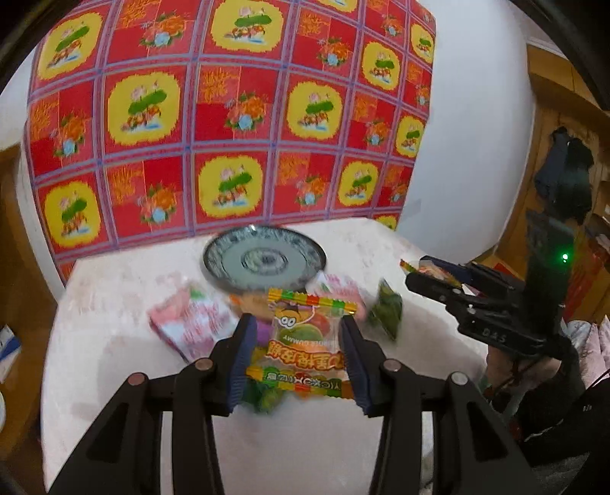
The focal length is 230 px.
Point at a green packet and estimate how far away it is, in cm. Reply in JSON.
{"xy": [387, 310], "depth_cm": 24.0}
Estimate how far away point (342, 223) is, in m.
0.492
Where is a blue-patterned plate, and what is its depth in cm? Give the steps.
Pixel: (262, 263)
Edge pixels: (202, 262), (324, 255)
Size in pixels = √((324 − 202)² + (262 − 255)²) = 122 px
Physical size ≈ 17.6 cm
Distance = focal length × physical size / size in pixels = 230 × 17.6 / 122 = 33.2 cm
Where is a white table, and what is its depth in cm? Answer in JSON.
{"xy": [108, 355], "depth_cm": 16.7}
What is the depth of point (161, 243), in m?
0.345
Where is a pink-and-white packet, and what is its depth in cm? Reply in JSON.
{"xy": [190, 324], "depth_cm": 19.3}
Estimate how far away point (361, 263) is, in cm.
36.9
